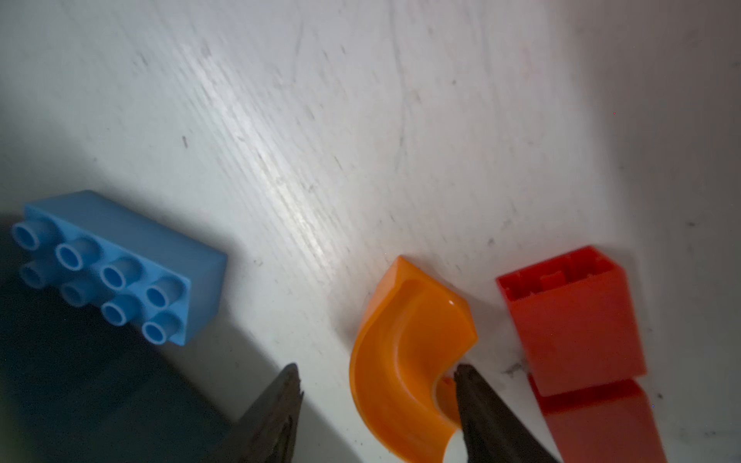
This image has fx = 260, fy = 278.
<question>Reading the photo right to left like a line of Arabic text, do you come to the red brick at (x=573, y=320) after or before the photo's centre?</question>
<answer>before</answer>
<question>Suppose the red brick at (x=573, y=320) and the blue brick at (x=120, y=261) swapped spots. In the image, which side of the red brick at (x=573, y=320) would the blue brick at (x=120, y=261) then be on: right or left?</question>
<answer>right</answer>
